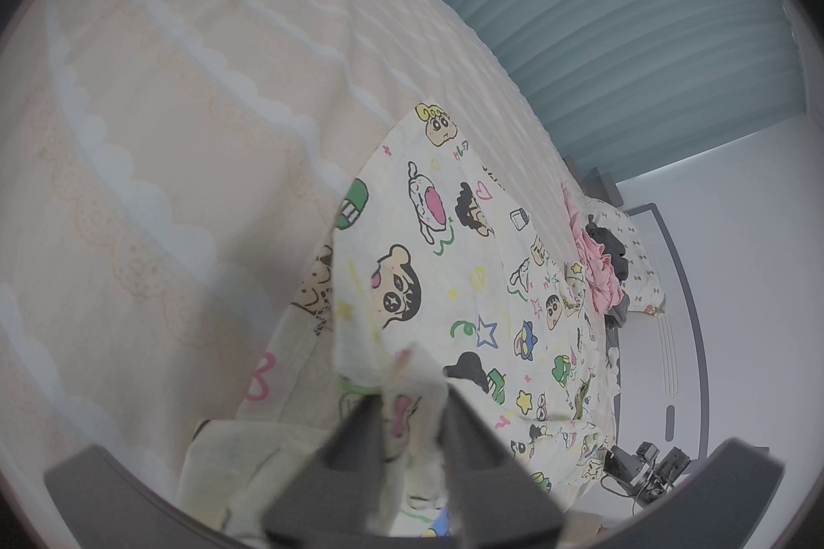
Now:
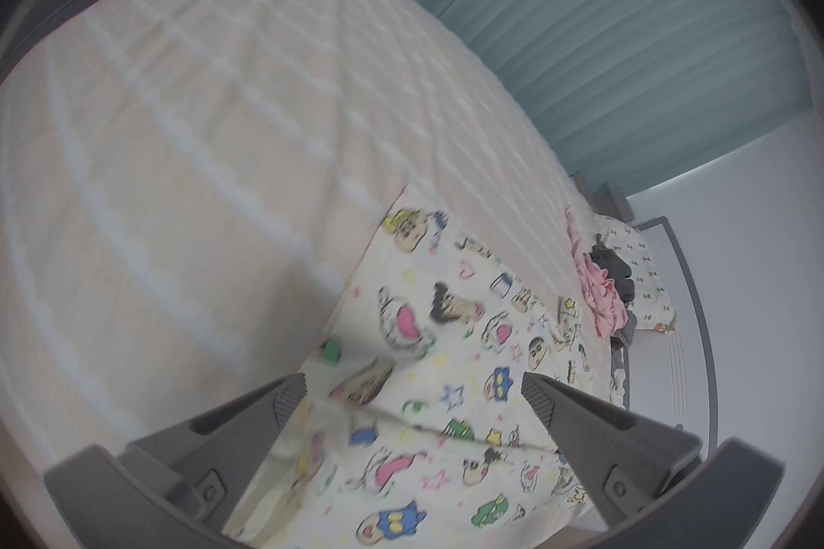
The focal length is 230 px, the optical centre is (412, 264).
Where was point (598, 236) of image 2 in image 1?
[590, 217]
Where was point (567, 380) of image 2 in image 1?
[577, 348]
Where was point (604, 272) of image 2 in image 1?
[601, 247]
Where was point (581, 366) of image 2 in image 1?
[588, 335]
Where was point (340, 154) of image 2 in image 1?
[350, 64]
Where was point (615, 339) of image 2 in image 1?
[609, 317]
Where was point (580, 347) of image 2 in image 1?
[585, 316]
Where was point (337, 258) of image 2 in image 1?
[346, 156]
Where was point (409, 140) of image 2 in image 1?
[419, 74]
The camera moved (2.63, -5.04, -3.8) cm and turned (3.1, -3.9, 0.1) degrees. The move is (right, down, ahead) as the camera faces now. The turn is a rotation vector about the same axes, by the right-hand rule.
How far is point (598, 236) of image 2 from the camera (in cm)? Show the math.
Same point in image 1: (590, 217)
Lens distortion: too large to triangulate
Depth ≈ 88.2 cm
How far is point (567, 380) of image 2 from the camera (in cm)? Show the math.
Same point in image 1: (577, 348)
Lens distortion: too large to triangulate
Depth ≈ 34.0 cm
